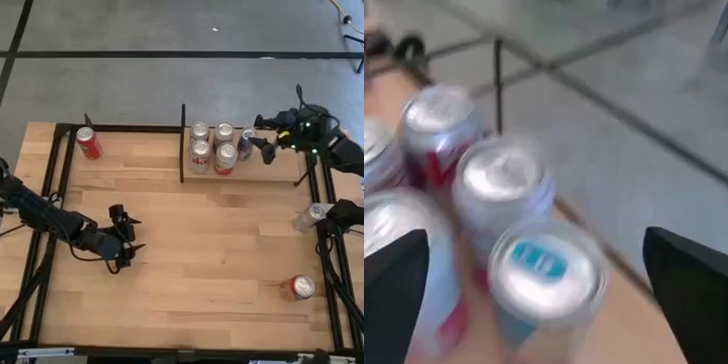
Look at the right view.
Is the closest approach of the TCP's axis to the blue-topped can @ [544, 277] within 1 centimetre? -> no
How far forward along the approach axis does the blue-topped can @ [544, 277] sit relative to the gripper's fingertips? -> Approximately 1.1 inches.
